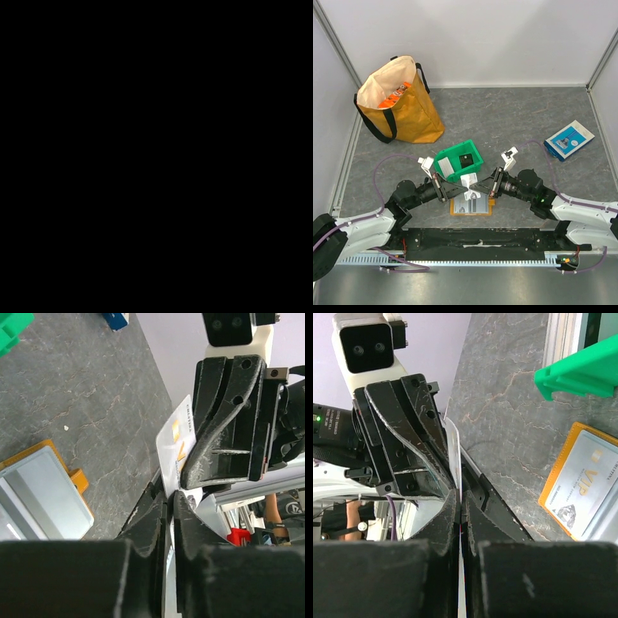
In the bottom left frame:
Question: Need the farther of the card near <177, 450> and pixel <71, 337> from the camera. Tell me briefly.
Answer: Pixel <71, 337>.

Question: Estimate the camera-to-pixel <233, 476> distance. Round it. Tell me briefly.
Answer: Looks like 20 cm.

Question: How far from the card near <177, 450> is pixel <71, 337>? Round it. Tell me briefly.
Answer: I'd say 31 cm.

